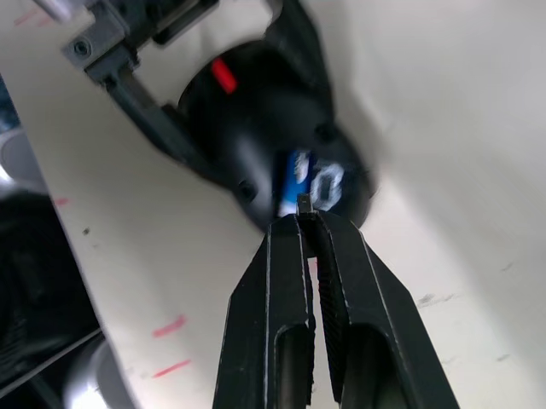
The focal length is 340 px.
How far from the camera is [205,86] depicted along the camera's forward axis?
0.518 feet

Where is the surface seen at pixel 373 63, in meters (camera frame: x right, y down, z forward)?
(0.052, -0.071, 0.171)

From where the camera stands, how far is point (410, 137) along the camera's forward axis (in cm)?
16.7

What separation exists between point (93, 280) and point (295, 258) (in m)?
0.17

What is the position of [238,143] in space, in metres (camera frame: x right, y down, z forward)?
(-0.015, -0.025, 0.148)

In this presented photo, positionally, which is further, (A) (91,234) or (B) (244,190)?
(A) (91,234)

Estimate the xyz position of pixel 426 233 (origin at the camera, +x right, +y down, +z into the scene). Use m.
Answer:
(0.075, 0.016, 0.163)

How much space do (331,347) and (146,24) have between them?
125 millimetres

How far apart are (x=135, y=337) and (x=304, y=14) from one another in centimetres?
19.0

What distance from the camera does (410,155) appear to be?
0.545 ft

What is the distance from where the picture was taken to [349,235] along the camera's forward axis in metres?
0.08

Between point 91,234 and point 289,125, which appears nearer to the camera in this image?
point 289,125

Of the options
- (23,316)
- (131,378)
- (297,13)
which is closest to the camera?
(297,13)

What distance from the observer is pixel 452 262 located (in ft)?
0.53

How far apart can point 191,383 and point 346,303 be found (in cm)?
16.1

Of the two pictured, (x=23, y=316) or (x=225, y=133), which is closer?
(x=225, y=133)

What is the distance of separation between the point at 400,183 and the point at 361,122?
0.04 m

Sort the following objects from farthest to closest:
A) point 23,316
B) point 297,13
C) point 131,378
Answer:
1. point 23,316
2. point 131,378
3. point 297,13

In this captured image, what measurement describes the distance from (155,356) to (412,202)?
16.4cm

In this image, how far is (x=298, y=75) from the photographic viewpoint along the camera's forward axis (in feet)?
0.49

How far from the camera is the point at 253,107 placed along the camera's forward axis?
5.78 inches

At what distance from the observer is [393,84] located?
0.555ft

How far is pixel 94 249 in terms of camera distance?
0.20 m
